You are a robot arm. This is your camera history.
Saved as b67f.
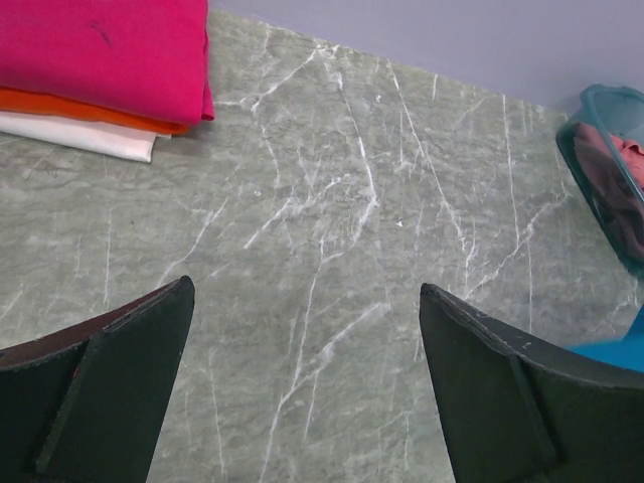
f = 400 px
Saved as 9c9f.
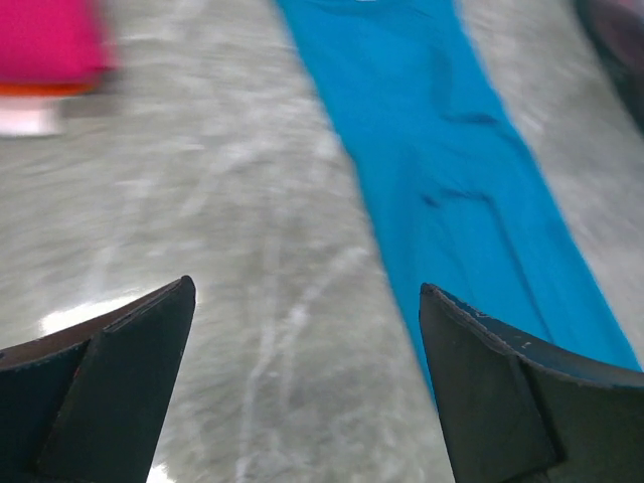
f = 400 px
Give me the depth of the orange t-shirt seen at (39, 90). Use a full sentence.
The distance between the lens and the orange t-shirt seen at (39, 90) is 12.2 inches.
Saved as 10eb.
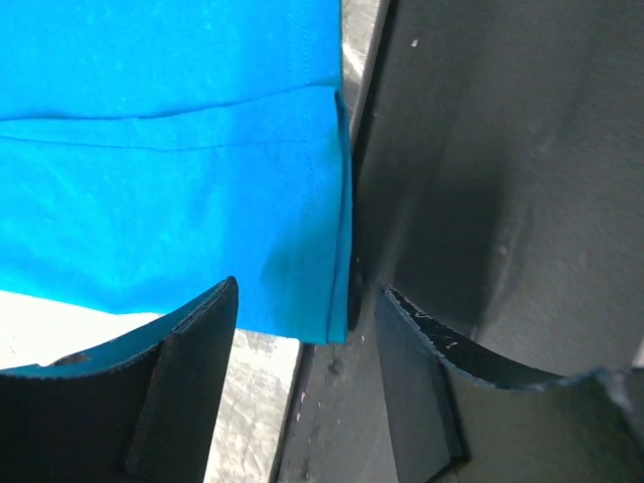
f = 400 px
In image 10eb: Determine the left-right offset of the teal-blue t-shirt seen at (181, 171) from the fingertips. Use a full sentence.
For the fingers to line up with the teal-blue t-shirt seen at (181, 171), the hand should shift 2.3 inches left.
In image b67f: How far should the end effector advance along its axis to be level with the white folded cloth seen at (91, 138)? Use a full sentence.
Ignoring sideways offset, the white folded cloth seen at (91, 138) is ahead of the fingertips along the approach axis by 8.8 inches.
